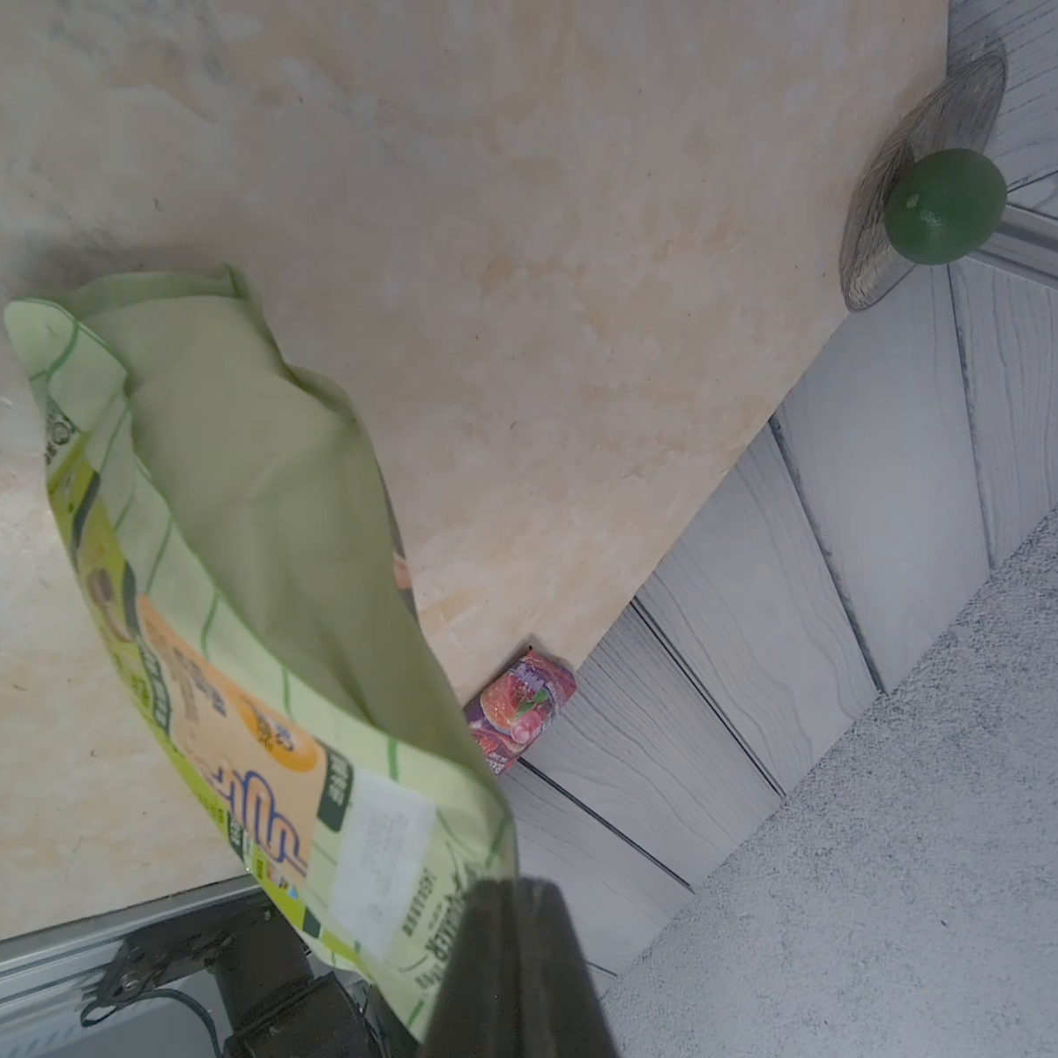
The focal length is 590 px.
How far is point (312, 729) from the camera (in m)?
0.104
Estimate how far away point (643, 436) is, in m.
0.429
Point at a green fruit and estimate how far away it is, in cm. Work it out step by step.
Location: (949, 192)
Opposite edges: (916, 162), (973, 248)
Size in pixels = sqrt((973 - 916)**2 + (248 - 162)**2) = 103 px
Real size ~ 6.8 cm
Distance from the camera = focal length * real size / size in pixels = 590 * 6.8 / 103 = 39.0 cm
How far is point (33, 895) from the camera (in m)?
0.320
